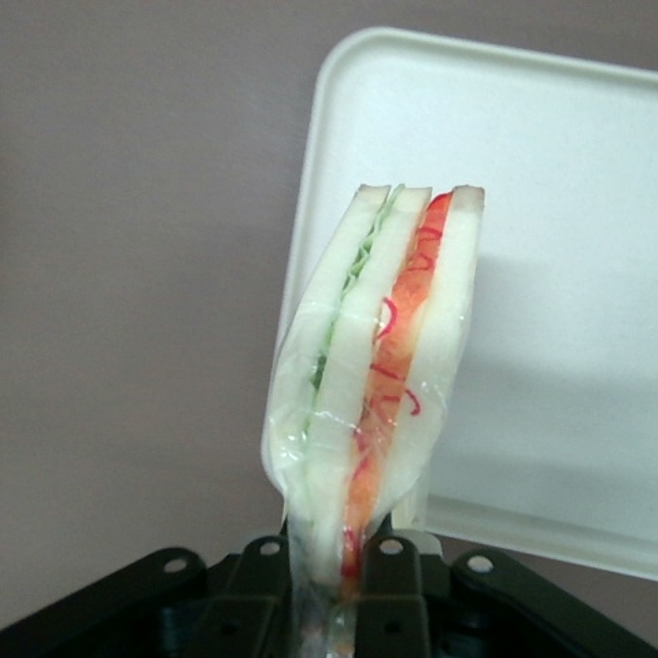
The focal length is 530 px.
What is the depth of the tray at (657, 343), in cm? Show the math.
Real span ~ 27.4 cm
Opposite edges: (534, 554), (615, 67)
Span in the image = sqrt((615 - 534)**2 + (554 - 67)**2) = 494 px
Distance from the camera = focal length * real span / span in the image = 530 * 27.4 / 494 = 29.4 cm
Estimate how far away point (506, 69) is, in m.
0.279
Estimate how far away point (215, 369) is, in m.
0.322
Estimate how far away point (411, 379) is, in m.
0.138
